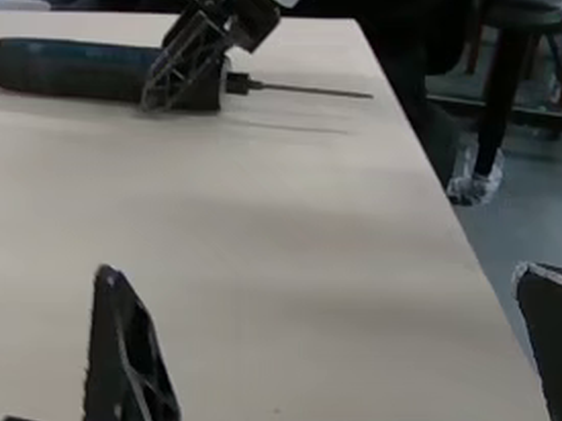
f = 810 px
- Distance from camera to pixel <297, 133>: does it exceed 70 centimeters? Yes or no?
= no
- Depth ordering question: pixel <64, 97> in front of pixel <129, 317> relative to the camera? Yes or no?
= no
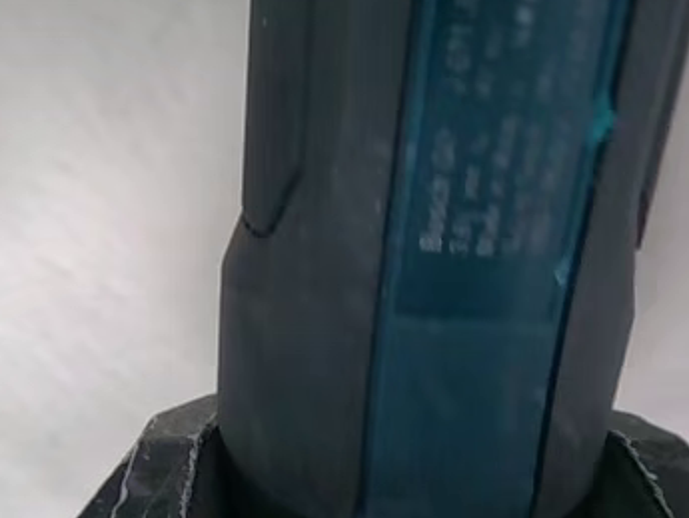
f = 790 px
- Distance from camera to the dark navy pen-shaped electric screwdriver at pixel <448, 257>: does it exceed 2 centimeters? Yes or no?
= yes
- Depth ordering question: pixel <512, 275> in front of pixel <176, 131> relative to the camera? Yes or no?
= yes
